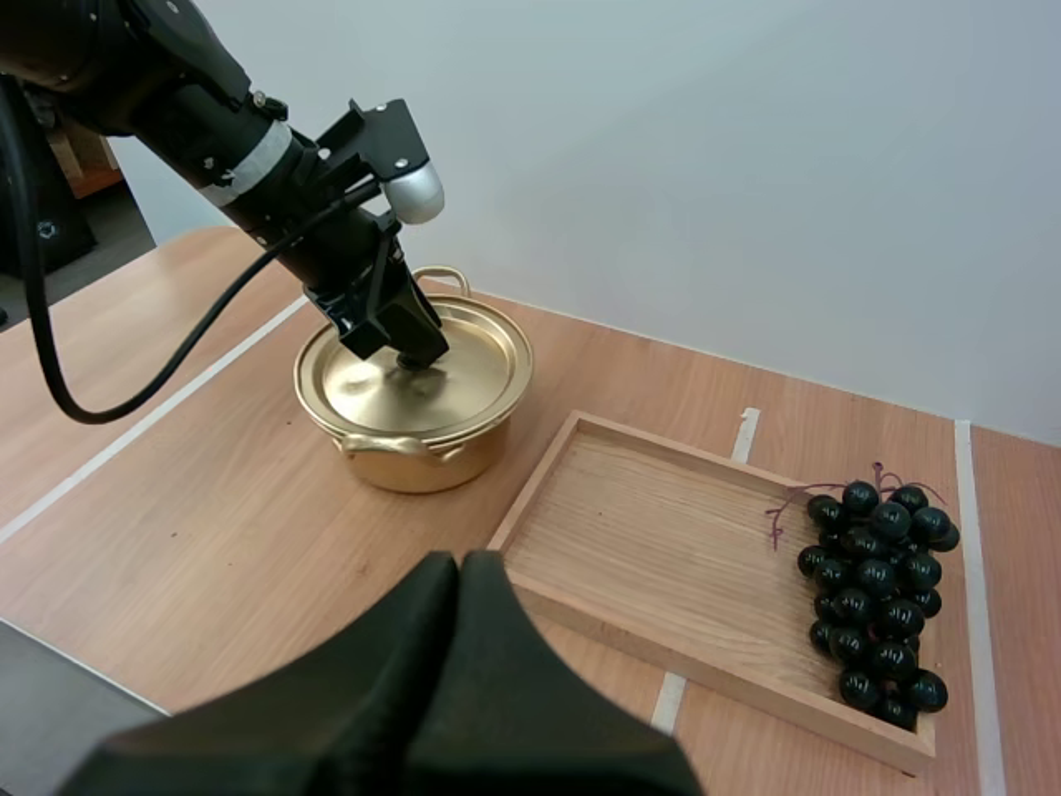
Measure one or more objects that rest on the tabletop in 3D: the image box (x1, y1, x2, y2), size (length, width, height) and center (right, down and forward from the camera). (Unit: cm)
wooden tray: [491, 413, 935, 773], [25.8, 16.2, 2.3], [11.6, 10.5, 41.4] cm

